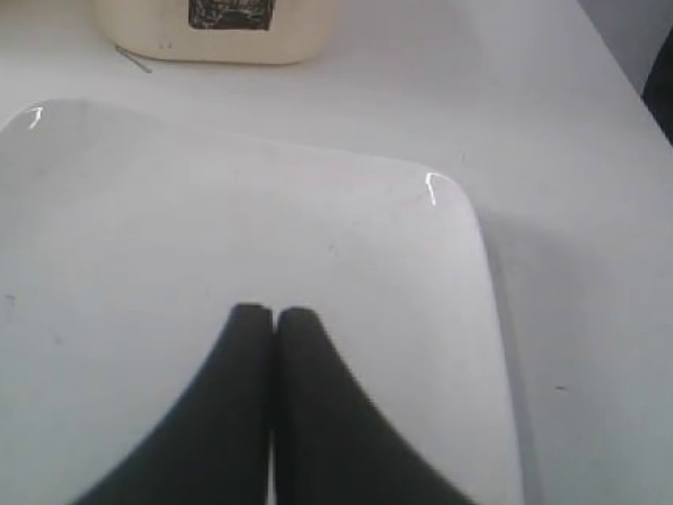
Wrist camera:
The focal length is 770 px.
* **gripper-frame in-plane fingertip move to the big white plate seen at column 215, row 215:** left by 2.6 cm and down by 8.9 cm
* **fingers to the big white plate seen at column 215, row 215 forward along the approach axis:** 24.3 cm
